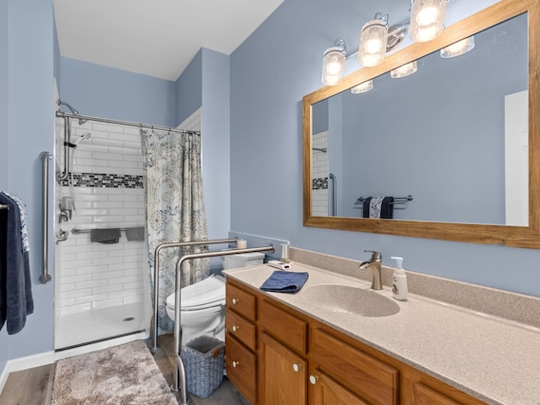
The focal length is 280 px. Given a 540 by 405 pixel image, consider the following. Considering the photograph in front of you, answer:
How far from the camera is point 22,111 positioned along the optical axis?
195cm

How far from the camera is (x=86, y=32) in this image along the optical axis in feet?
8.07

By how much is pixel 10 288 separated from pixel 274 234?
5.17 feet

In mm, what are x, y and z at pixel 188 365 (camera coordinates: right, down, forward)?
(-500, 998, 1722)

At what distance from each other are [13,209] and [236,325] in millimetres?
1323

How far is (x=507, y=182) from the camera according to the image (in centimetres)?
105

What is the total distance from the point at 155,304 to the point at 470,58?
2347 mm

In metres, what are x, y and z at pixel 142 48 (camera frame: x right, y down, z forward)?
(-1.25, -1.51, 2.73)

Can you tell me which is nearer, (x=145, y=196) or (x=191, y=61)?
(x=145, y=196)

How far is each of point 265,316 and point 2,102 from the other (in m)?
2.14

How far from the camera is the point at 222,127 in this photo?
2768mm

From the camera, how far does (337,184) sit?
1672 mm

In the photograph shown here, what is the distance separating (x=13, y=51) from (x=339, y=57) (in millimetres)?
2231

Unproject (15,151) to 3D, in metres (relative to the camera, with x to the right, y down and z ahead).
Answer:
(-1.80, -0.36, 1.93)

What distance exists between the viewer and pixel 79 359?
82.4 inches

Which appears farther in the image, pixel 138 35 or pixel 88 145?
pixel 88 145

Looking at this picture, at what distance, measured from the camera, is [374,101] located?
1.48 m

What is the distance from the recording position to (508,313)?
1.01 meters

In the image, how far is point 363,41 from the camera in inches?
54.2

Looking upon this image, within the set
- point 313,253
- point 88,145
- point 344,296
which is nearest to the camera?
point 344,296

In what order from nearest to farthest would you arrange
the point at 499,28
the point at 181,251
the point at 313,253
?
the point at 499,28 → the point at 313,253 → the point at 181,251

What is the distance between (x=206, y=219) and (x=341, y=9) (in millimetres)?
1928

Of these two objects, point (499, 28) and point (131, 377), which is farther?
point (131, 377)
